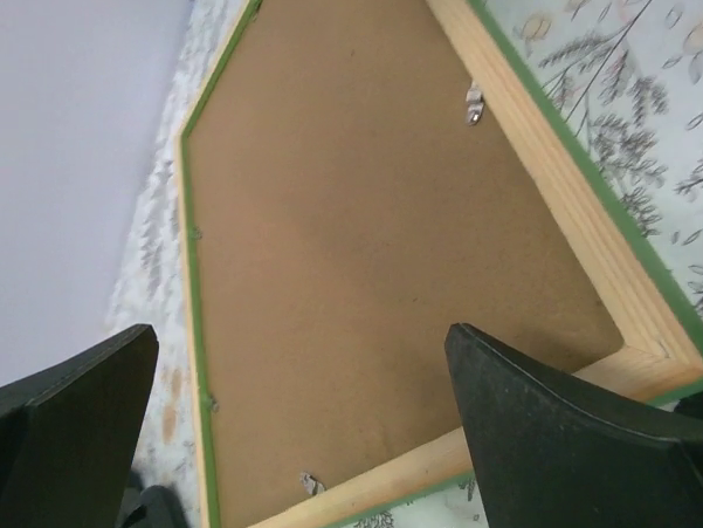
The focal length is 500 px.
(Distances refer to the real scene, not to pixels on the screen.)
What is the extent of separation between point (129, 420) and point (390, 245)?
0.534 feet

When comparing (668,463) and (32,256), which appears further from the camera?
(32,256)

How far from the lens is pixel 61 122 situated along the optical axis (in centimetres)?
64.4

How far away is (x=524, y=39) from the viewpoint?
0.734ft

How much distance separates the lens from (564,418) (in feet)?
0.28

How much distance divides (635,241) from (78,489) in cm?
16.8

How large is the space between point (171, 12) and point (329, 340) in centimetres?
58.8

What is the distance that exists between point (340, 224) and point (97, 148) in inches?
21.47

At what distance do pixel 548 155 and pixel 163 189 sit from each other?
55.0 centimetres

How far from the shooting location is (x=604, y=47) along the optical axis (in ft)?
0.64

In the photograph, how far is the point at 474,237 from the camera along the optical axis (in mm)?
218

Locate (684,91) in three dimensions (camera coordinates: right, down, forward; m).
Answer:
(0.107, -0.056, 0.170)

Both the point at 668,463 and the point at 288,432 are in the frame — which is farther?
the point at 288,432

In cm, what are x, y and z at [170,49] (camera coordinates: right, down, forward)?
(-25.3, -29.8, 68.0)

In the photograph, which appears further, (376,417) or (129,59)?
(129,59)

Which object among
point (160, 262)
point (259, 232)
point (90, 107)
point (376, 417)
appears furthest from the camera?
point (90, 107)

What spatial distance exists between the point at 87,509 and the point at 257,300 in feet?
0.85

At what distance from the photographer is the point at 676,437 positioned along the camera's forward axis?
6.5 centimetres

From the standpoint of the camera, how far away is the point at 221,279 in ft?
1.34

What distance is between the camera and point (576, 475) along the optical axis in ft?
0.27

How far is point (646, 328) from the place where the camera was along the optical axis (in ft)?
0.49

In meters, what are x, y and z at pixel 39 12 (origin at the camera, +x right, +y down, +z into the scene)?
(-0.385, -0.310, 0.584)

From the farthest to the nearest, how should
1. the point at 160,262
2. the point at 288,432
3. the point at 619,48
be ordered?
1. the point at 160,262
2. the point at 288,432
3. the point at 619,48
